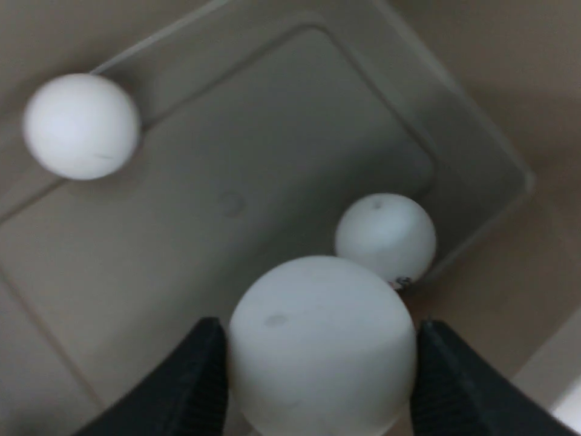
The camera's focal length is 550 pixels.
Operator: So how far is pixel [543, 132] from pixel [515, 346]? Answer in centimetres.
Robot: They're about 12.3 centimetres apart.
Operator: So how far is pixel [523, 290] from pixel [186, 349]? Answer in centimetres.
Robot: They're about 12.6 centimetres apart.
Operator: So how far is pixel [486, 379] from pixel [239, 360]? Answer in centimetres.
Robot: They're about 4.4 centimetres apart.
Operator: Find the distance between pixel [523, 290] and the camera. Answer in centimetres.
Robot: It's about 18.1 centimetres away.
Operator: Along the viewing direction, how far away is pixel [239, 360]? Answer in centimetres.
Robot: Around 10.3 centimetres.
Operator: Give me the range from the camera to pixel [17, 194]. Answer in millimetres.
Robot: 228 millimetres from the camera.
